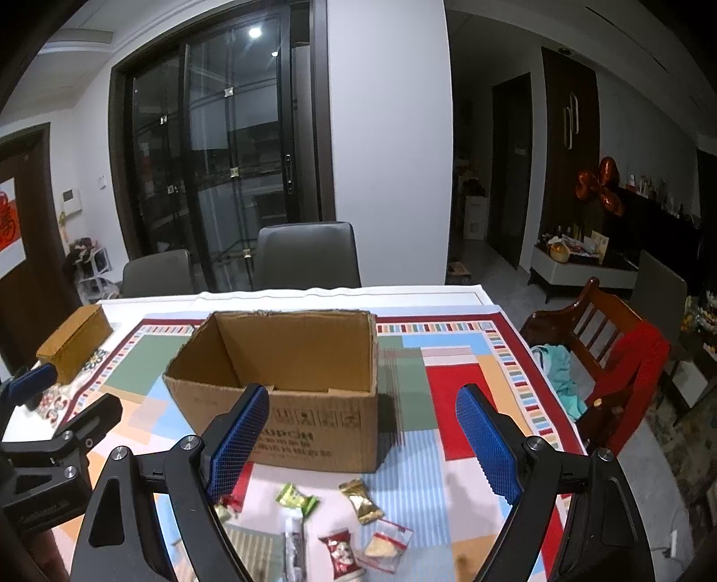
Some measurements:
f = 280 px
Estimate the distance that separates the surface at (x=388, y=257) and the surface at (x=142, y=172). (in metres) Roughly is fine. 1.83 m
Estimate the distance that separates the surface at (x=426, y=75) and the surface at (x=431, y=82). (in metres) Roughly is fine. 0.04 m
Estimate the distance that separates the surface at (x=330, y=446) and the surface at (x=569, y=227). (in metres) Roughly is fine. 2.73 m
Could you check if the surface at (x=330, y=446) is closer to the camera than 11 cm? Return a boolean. false
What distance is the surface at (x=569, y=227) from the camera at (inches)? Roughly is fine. It's roughly 77 in from the lens.
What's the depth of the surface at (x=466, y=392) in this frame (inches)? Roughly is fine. Roughly 4 in.
